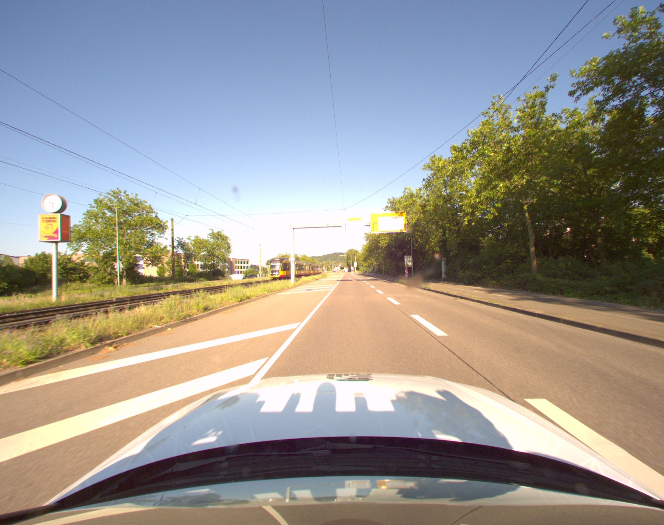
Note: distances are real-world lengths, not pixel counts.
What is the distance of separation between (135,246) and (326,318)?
142ft

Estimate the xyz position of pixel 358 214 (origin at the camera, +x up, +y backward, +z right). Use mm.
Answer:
(4831, -28423, 2796)

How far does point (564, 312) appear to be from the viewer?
7982 mm

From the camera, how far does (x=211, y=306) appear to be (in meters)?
10.5

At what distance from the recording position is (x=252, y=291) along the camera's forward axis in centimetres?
1534

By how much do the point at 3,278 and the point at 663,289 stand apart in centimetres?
5039

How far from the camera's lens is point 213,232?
65224mm

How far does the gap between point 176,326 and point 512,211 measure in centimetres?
2628

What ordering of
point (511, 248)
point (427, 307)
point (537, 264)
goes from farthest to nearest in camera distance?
1. point (511, 248)
2. point (537, 264)
3. point (427, 307)

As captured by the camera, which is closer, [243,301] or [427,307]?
[427,307]

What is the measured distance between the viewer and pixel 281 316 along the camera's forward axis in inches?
361

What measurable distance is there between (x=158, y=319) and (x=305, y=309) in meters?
4.72

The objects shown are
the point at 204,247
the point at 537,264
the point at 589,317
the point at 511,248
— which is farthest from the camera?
the point at 204,247

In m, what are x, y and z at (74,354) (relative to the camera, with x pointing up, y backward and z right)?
(-1.57, -5.00, -4.43)

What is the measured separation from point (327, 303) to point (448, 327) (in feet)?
21.5

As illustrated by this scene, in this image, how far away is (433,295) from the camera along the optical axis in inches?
608

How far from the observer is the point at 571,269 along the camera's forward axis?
1370 centimetres

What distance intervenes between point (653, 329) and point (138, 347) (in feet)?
35.3

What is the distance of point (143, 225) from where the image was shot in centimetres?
4095

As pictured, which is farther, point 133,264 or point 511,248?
point 133,264

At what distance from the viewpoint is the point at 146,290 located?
18.9 meters

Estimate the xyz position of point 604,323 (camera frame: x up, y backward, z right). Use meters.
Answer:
(-1.45, -6.35, 6.61)

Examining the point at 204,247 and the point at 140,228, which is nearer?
the point at 140,228
